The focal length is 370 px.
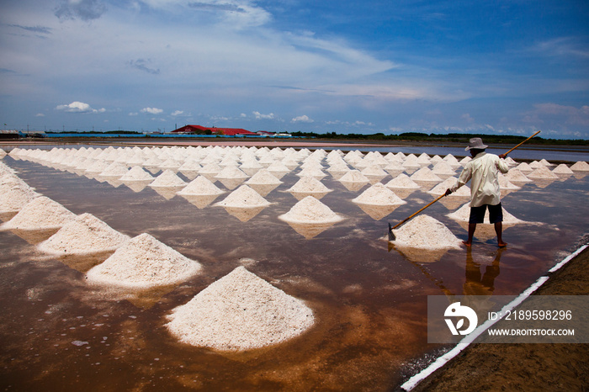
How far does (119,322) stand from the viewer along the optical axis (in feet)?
9.34

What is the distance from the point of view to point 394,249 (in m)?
4.83

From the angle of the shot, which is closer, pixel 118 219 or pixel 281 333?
pixel 281 333

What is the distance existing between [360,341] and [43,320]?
96.9 inches

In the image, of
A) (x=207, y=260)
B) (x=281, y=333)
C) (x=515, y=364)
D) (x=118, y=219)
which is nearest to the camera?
(x=515, y=364)

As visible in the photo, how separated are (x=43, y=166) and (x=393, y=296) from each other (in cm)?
1662

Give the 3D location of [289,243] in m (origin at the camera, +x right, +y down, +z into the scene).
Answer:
(-0.06, 0.65, 5.03)

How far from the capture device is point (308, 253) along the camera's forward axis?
4.60 meters

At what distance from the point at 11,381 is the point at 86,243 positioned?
103 inches

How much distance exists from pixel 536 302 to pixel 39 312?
4.08 meters

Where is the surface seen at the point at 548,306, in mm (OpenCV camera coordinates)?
(1995, 870, 2887)

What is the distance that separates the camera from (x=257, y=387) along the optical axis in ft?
6.95

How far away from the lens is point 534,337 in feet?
8.05

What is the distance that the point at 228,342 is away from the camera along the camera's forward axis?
256 cm

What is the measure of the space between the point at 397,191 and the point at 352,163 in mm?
8882

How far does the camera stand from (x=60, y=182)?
1072cm

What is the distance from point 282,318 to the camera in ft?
9.19

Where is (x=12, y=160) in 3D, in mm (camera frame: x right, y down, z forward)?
(-14239, -1804, 18516)

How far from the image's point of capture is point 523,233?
5.78 m

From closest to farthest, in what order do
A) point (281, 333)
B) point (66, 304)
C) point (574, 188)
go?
point (281, 333), point (66, 304), point (574, 188)

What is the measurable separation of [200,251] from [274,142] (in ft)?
130

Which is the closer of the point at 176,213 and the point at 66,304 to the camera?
the point at 66,304

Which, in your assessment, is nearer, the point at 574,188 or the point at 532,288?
the point at 532,288
